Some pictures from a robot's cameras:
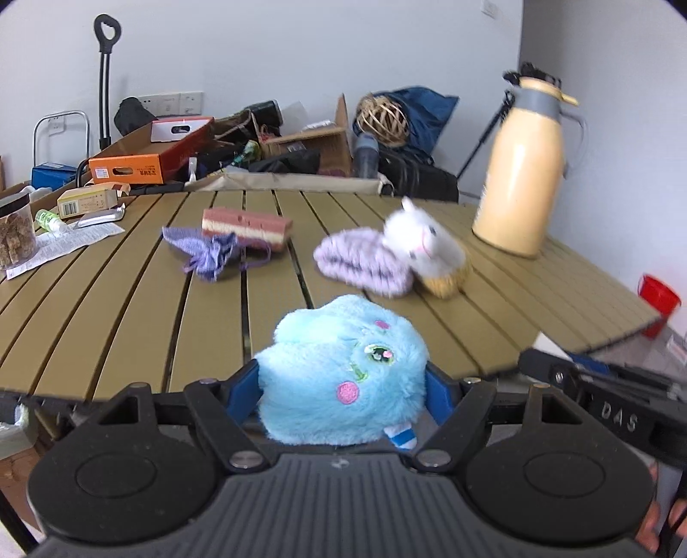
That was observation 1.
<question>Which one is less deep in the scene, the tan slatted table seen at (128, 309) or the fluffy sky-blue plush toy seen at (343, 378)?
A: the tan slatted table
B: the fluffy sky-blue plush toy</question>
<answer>B</answer>
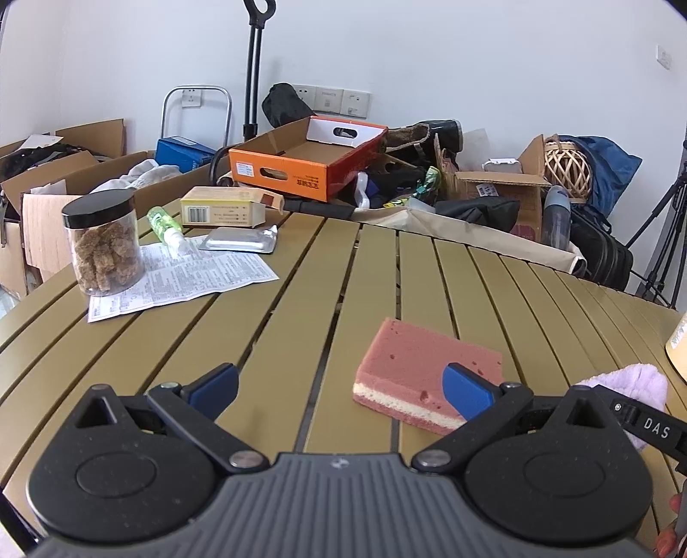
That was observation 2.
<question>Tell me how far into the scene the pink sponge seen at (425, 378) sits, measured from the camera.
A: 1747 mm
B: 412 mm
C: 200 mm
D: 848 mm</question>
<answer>C</answer>
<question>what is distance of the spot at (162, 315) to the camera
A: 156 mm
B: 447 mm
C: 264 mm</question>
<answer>C</answer>
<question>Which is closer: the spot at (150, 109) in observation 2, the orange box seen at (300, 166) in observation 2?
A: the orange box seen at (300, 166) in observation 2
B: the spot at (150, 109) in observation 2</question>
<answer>A</answer>
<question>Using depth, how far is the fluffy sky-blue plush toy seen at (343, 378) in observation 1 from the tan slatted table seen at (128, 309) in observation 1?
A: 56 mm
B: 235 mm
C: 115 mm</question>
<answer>B</answer>
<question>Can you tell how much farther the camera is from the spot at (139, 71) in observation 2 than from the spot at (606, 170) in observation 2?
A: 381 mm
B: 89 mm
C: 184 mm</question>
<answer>C</answer>
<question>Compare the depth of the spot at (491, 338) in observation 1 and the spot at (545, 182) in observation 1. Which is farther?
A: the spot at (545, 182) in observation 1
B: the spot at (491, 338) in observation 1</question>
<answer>A</answer>
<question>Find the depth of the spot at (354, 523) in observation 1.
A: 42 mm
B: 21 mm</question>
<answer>A</answer>
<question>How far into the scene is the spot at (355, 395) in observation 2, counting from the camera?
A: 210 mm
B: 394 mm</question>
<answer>A</answer>
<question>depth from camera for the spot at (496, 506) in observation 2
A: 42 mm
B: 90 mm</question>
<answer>A</answer>
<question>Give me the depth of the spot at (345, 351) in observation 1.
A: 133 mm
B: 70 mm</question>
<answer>A</answer>
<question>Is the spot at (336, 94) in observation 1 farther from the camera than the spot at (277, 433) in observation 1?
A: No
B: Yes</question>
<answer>B</answer>
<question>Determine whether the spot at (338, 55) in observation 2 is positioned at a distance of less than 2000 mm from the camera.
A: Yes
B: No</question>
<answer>A</answer>
